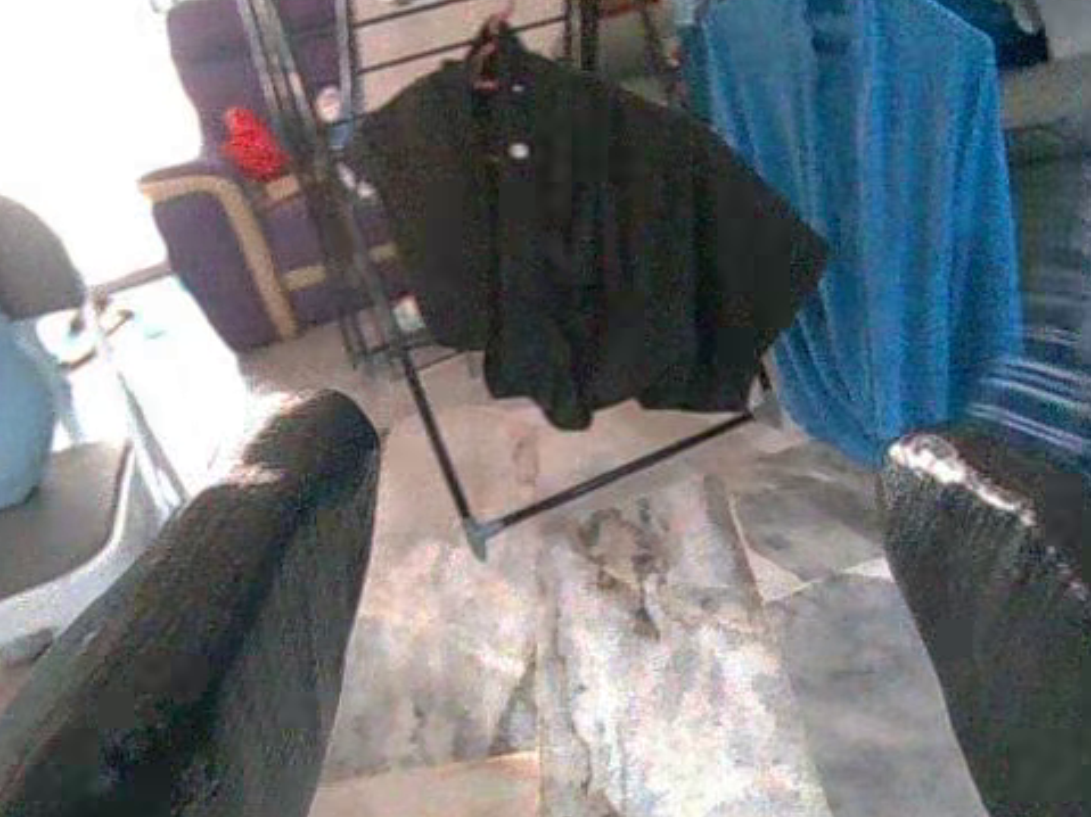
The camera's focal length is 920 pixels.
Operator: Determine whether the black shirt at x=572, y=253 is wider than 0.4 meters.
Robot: Nope
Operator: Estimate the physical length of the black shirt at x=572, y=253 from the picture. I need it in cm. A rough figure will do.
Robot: Estimated 44 centimeters.
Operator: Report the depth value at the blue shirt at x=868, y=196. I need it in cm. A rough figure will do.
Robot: I'd estimate 95 centimeters.
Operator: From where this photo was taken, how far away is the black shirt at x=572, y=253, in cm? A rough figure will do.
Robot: I'd say 87 centimeters.
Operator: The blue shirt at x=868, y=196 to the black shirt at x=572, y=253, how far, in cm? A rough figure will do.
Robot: The distance is about 33 centimeters.
